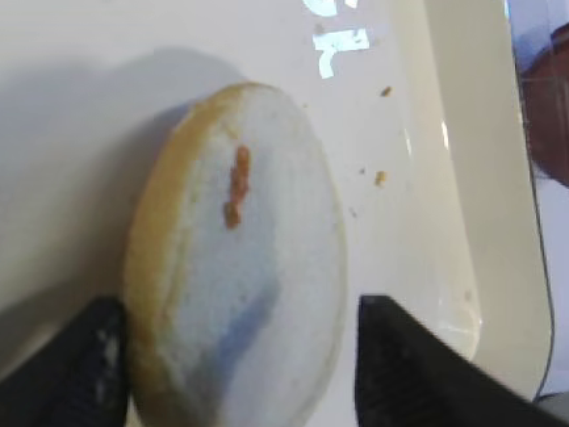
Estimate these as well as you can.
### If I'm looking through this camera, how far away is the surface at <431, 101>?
~0.225 meters

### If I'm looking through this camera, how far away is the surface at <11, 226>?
~0.131 meters

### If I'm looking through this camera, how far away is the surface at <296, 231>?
~0.146 meters

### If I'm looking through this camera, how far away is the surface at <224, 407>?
~0.126 meters

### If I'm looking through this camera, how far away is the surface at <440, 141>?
~0.232 meters

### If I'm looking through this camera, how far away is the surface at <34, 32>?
~0.130 meters

